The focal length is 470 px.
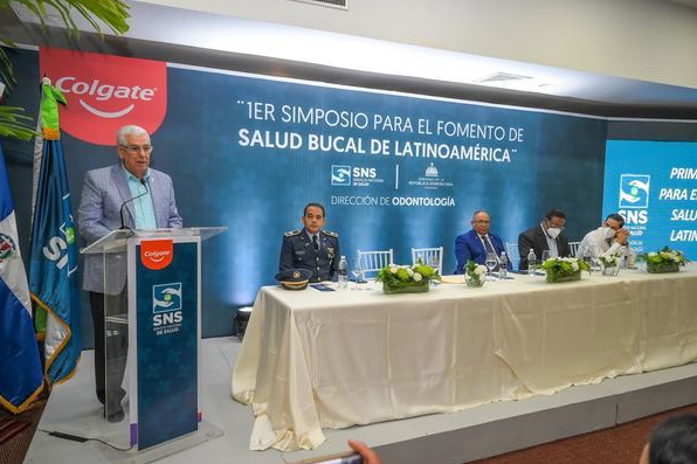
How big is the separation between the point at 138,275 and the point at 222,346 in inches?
89.5

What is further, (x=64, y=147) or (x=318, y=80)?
(x=318, y=80)

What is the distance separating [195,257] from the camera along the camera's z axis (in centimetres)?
238

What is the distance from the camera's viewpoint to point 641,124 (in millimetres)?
6738

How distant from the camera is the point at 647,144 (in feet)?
22.2

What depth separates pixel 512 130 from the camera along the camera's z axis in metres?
6.13

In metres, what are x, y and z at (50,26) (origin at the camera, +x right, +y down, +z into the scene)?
(-2.42, -1.67, 3.86)

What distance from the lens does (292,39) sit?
158 inches

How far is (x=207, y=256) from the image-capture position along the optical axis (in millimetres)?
4527

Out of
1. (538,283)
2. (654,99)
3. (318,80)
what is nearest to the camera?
(538,283)

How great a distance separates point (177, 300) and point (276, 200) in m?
2.60

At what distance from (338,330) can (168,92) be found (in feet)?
9.80

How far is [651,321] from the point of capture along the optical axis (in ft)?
11.4

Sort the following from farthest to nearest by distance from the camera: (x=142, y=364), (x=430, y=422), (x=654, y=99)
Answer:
(x=654, y=99), (x=430, y=422), (x=142, y=364)

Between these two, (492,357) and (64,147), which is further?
(64,147)

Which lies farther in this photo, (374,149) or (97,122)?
(374,149)

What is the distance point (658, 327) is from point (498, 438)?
1.78 metres

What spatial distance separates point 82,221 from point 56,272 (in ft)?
2.58

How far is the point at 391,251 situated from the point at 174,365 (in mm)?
2764

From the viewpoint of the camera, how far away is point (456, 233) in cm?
594

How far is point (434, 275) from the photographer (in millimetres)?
2808

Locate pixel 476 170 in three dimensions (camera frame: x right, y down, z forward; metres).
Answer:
(1.61, -0.78, 5.97)

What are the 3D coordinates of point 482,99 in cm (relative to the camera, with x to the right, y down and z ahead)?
(174, -172, 618)
